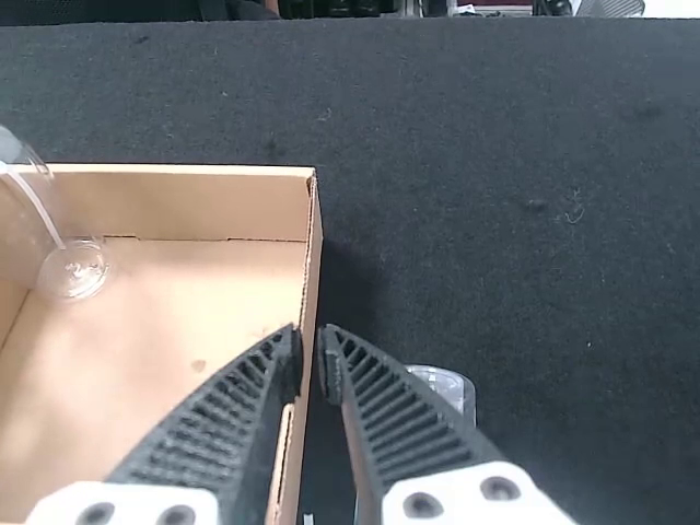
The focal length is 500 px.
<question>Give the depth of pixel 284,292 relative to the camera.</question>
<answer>Around 24.8 cm</answer>
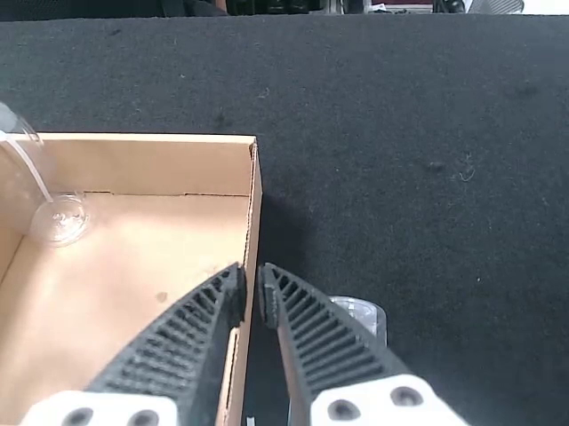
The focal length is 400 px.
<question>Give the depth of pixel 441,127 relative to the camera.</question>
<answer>Around 27.6 cm</answer>
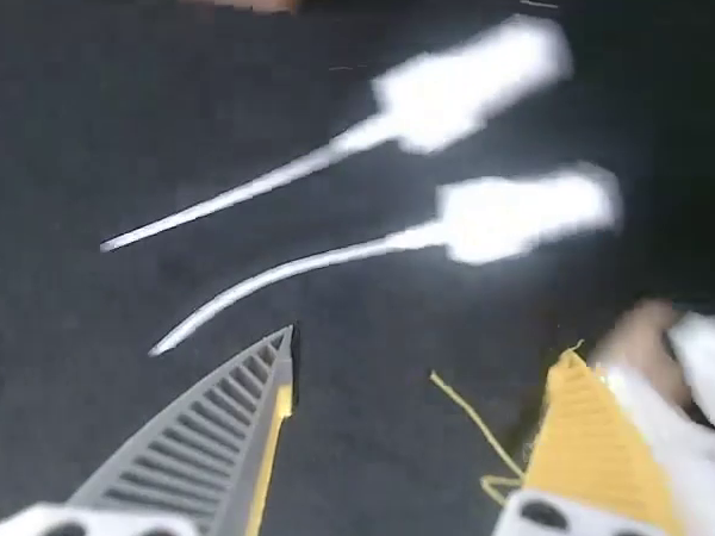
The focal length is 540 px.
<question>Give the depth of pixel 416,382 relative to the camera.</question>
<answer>Around 19.8 cm</answer>
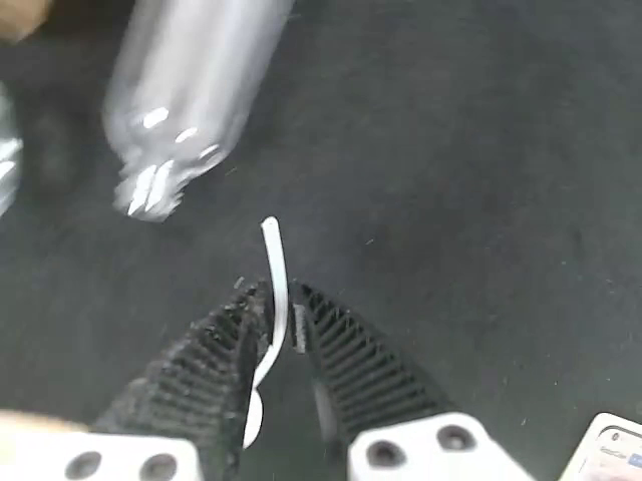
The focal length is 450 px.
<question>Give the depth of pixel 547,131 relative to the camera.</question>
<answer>Around 21.6 cm</answer>
